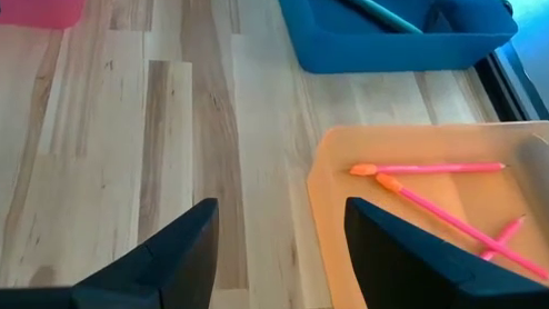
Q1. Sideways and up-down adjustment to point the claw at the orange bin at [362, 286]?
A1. 0.7 in to the right; 0.4 in down

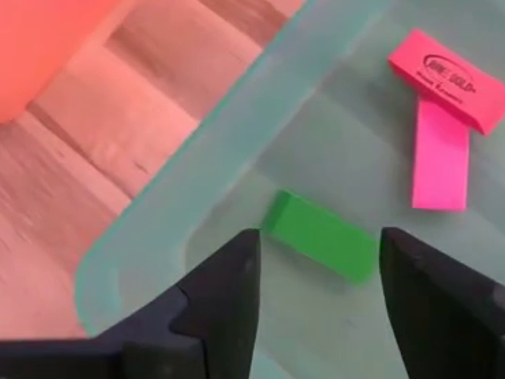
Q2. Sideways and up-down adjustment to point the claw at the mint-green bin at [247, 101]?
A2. 1.0 in to the left; 0.6 in up

